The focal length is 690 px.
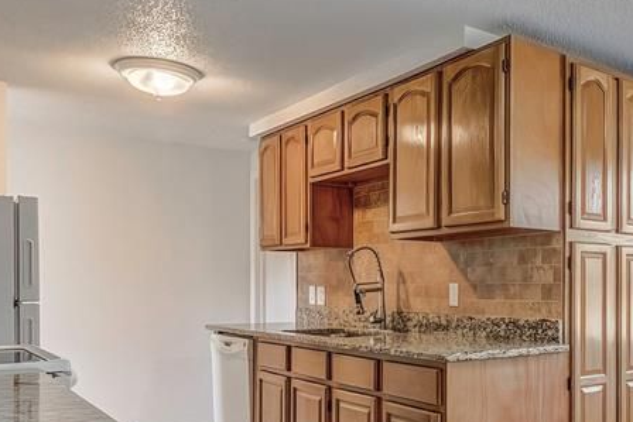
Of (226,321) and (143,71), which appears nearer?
(143,71)

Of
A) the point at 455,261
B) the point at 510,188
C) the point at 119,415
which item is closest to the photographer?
the point at 510,188

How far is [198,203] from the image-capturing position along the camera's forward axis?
5.97 meters

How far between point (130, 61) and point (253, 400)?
6.53 feet

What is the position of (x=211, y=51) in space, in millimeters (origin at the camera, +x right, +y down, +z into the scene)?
(-462, -751, 3593)

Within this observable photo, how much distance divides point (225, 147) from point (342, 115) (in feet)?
6.99

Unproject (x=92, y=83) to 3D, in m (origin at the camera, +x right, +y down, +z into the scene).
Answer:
(-1.18, -0.68, 4.30)

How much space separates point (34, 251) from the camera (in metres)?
3.52

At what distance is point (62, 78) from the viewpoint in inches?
166

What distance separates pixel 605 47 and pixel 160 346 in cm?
406

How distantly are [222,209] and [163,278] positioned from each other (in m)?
0.74

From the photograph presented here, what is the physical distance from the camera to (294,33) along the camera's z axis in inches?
129

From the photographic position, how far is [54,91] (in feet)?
14.8

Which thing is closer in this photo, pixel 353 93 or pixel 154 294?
pixel 353 93

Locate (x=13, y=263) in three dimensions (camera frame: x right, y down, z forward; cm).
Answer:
(-128, 25, 343)

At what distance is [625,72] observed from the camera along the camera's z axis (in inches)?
136

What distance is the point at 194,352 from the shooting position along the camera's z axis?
5.84 m

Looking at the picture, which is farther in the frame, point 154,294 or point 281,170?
point 154,294

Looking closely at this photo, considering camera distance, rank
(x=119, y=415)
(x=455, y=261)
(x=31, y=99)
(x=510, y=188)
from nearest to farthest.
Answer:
(x=510, y=188)
(x=455, y=261)
(x=31, y=99)
(x=119, y=415)

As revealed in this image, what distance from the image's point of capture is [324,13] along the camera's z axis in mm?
3019

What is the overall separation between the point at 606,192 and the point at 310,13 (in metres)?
1.55

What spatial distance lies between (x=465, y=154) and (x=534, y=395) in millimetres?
1116

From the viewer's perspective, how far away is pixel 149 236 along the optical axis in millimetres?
5765
